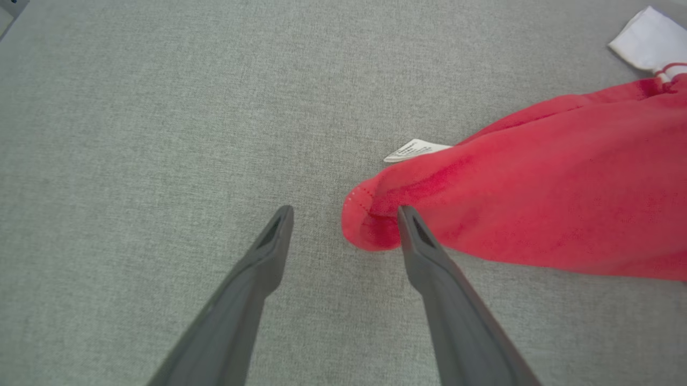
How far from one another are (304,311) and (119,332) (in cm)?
9.1

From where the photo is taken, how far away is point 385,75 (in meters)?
0.164

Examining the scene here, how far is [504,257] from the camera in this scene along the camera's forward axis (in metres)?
0.132

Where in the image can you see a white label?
[416, 149]

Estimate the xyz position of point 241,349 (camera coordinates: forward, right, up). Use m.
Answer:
(0.063, -0.024, -0.039)

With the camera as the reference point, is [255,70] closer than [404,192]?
No

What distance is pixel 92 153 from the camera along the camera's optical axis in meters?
0.145

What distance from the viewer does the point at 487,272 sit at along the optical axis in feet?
0.446

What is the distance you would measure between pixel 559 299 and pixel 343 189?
0.129 m

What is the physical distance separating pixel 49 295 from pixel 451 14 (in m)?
0.299

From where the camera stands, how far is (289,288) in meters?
0.131

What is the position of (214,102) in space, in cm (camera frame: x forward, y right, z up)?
(15.5, -7.5, 5.0)

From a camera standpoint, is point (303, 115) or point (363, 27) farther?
point (363, 27)

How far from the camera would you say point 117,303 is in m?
0.127

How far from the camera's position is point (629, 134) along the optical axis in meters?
0.122

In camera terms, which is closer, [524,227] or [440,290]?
[440,290]

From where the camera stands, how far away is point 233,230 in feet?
0.444

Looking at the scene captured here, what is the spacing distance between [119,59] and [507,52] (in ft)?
0.851
